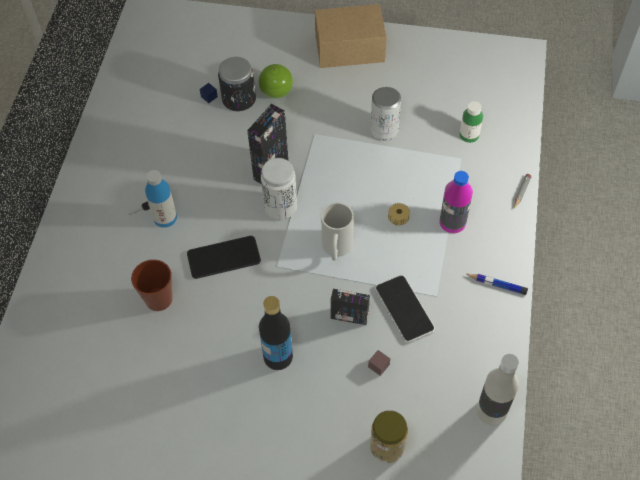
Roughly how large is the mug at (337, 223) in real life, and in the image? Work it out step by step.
Real span ~ 11.7 cm
Endpoints: (337, 202), (337, 256)
Apparent span = 256 - 202 = 54 px
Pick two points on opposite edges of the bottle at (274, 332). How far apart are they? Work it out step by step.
Real span ~ 5.7 cm
Endpoints: (260, 334), (290, 331)
Apparent span = sqrt((290 - 260)**2 + (334 - 331)**2) = 30 px
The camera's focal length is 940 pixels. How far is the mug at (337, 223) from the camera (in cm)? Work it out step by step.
Distance = focal length * real span / apparent span = 940 * 11.7 / 54 = 203.7 cm
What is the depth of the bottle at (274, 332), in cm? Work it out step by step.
Distance = focal length * real span / apparent span = 940 * 5.7 / 30 = 178.6 cm
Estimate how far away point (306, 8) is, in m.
3.283
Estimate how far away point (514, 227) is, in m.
2.069
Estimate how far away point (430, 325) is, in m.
1.934
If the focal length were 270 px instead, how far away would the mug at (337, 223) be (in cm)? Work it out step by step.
Distance = focal length * real span / apparent span = 270 * 11.7 / 54 = 58.5 cm
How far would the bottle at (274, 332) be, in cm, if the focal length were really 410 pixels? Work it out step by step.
Distance = focal length * real span / apparent span = 410 * 5.7 / 30 = 77.9 cm
